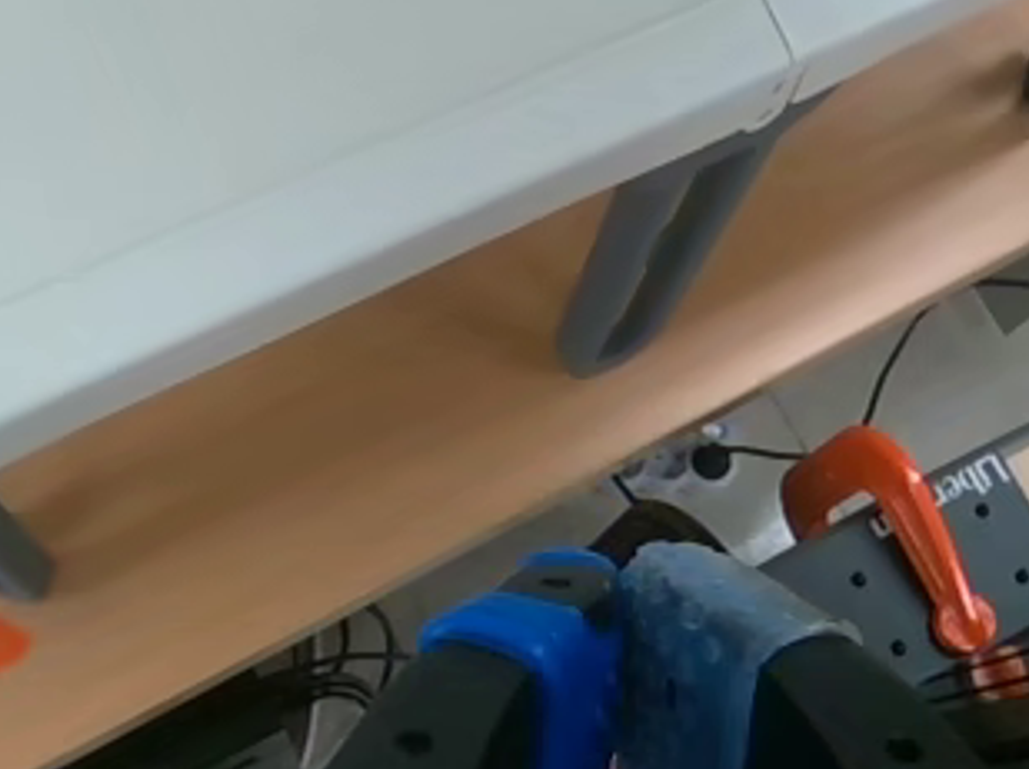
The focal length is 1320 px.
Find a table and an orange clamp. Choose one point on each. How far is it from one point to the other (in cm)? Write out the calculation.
Table: pixel (91, 8), depth ≈ 29.6 cm
Orange clamp: pixel (890, 507), depth ≈ 50.0 cm
Gap across the image ≈ 26.4 cm
Depth gap = 50.0 - 29.6 = 20.4 cm
Distance = sqrt(gap across the image^2 + depth gap^2) = sqrt(26.4^2 + 20.4^2) = 33.4 cm
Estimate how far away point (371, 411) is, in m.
0.515
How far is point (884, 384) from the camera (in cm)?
129.4
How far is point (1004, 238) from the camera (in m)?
0.570
